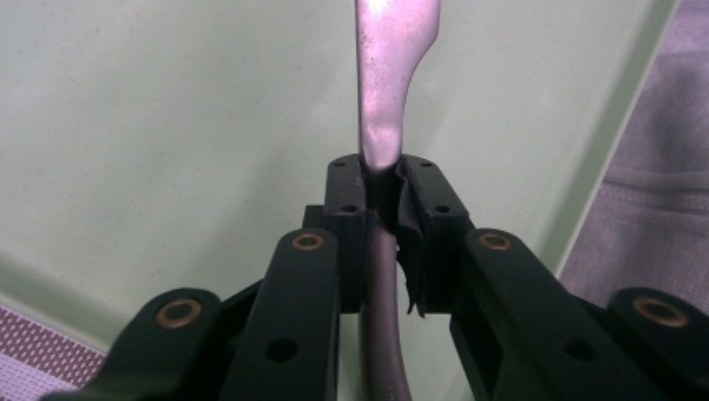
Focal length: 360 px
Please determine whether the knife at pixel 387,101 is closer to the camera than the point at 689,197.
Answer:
yes
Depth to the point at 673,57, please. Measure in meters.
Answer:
0.210 meters
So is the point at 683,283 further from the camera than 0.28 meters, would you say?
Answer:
no
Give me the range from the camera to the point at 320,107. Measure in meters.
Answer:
0.145 meters
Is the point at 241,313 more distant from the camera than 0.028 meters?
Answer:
yes
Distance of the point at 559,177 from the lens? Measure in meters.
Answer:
0.173 meters
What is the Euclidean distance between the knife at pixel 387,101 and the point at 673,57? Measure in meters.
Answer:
0.216 meters
